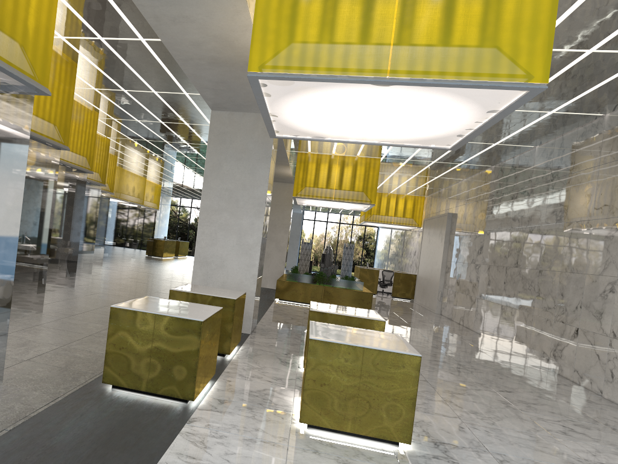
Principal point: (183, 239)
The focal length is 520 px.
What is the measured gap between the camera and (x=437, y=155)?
57.6ft

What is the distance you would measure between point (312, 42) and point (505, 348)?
13.3 m

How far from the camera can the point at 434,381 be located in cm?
981

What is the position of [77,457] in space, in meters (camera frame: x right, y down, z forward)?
(-1.02, 2.07, 4.90)

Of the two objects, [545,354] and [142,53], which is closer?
[142,53]

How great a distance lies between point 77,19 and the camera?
9447 mm

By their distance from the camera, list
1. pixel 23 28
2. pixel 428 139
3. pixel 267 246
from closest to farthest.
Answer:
1. pixel 23 28
2. pixel 428 139
3. pixel 267 246

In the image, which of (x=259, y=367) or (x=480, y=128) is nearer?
(x=480, y=128)

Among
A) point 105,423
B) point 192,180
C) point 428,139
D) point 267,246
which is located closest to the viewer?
point 105,423

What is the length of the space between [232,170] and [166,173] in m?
20.1

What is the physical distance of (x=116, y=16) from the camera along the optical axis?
911cm

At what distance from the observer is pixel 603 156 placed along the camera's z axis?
442 inches

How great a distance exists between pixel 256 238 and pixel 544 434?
6.76m

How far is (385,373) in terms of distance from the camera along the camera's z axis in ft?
20.0

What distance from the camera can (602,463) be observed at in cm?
645

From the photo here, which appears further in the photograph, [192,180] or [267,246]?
[192,180]

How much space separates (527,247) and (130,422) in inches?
536

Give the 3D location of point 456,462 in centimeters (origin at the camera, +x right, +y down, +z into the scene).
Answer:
(311, 255, 590)

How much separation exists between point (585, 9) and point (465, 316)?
14.8 meters

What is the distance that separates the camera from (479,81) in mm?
5376

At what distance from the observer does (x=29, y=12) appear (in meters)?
6.27

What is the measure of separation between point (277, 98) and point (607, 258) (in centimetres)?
869

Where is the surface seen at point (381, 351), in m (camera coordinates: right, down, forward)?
(2.33, 1.32, 6.11)
